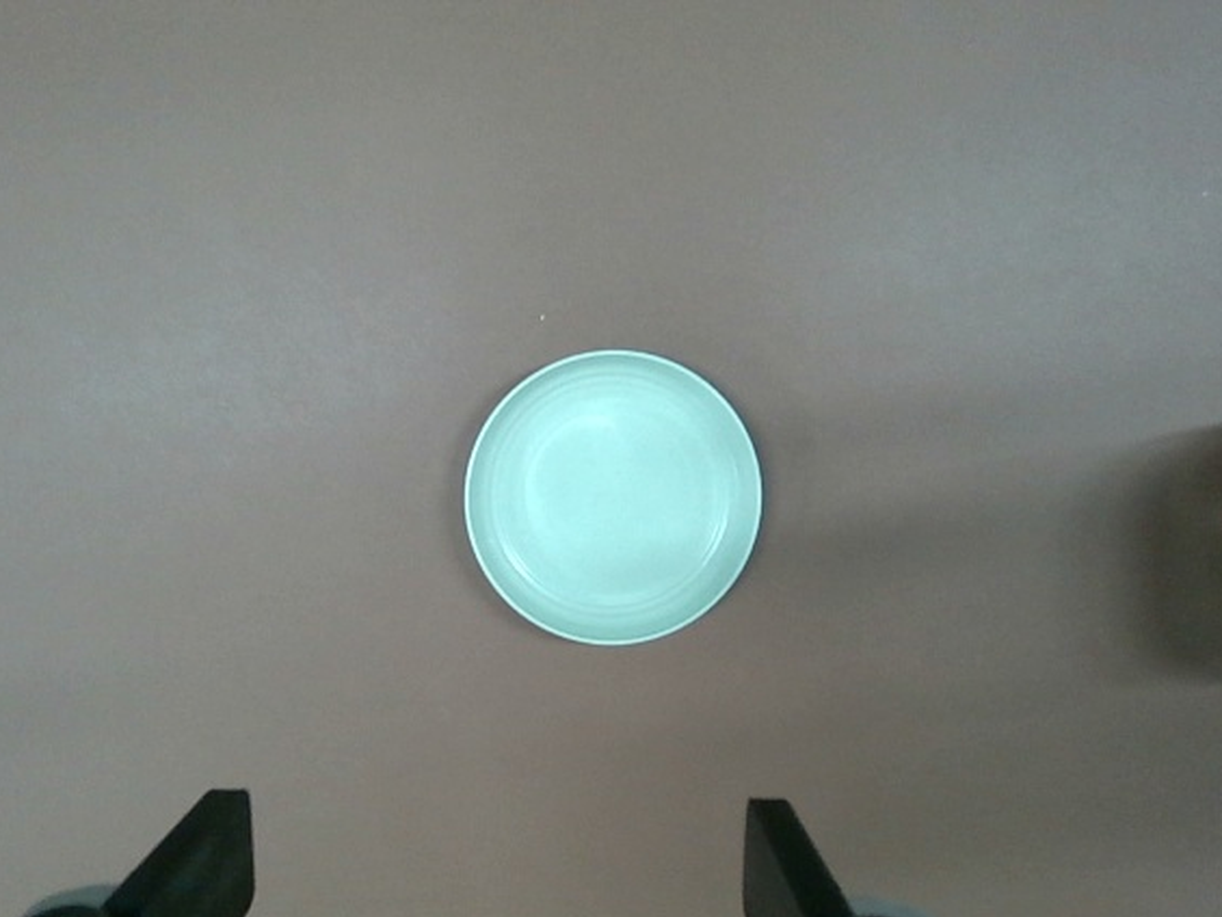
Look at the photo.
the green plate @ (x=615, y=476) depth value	53.7 cm
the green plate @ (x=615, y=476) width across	18.4 cm
